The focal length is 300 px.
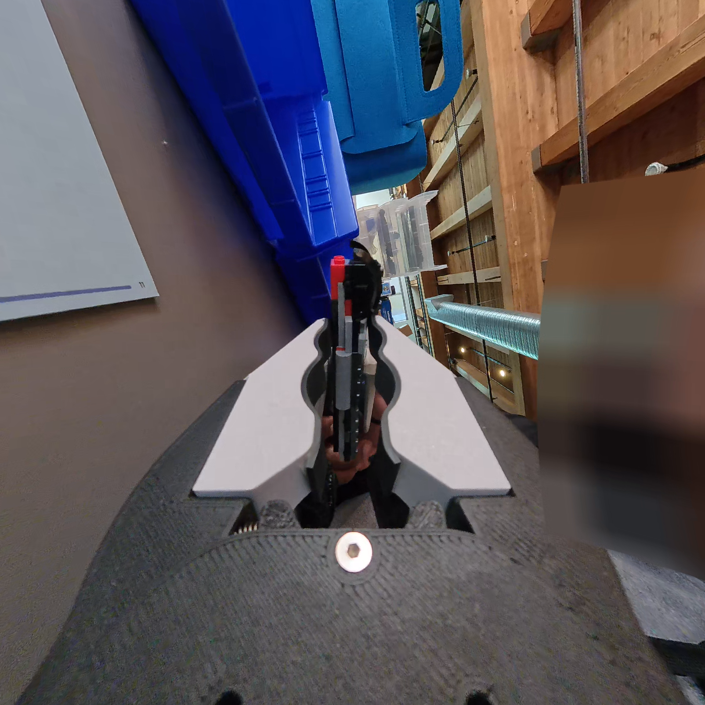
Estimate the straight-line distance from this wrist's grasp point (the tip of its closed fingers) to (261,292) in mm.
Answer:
160

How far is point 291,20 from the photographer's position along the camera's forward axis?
35.8 centimetres

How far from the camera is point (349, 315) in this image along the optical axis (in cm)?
14.1

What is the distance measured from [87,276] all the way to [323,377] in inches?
3.37

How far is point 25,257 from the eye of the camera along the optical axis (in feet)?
0.266

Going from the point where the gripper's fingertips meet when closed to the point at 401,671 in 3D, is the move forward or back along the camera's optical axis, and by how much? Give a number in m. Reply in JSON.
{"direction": "back", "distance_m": 0.114}

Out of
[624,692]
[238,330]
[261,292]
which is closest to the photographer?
[624,692]

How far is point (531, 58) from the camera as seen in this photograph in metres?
3.172

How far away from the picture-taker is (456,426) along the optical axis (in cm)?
7.9

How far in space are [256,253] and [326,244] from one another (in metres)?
0.074

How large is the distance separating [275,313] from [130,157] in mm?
184

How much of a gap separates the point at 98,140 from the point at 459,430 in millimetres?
171

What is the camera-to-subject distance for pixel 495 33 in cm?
313.2

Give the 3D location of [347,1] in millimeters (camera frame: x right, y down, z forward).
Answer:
(-7, -534, 450)

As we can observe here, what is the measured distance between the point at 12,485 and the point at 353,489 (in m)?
0.310

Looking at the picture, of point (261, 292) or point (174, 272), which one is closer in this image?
point (174, 272)

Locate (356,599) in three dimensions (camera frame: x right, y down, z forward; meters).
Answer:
(0.001, 0.038, 0.045)

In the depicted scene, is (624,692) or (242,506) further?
(242,506)

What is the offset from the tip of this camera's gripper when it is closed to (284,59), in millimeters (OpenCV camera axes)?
(-89, -366, 234)

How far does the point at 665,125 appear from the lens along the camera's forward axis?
2.252 meters

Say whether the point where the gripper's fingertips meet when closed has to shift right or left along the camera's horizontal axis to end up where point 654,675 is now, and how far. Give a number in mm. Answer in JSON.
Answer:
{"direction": "right", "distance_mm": 42}

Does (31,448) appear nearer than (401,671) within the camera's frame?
No

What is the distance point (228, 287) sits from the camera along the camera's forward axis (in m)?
0.210

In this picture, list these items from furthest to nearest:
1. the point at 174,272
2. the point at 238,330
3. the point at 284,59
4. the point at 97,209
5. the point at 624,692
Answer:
the point at 284,59 → the point at 238,330 → the point at 174,272 → the point at 97,209 → the point at 624,692

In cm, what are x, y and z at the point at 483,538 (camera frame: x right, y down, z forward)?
(2.5, 3.5, 5.6)

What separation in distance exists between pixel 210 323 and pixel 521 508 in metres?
0.172

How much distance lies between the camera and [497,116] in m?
3.303
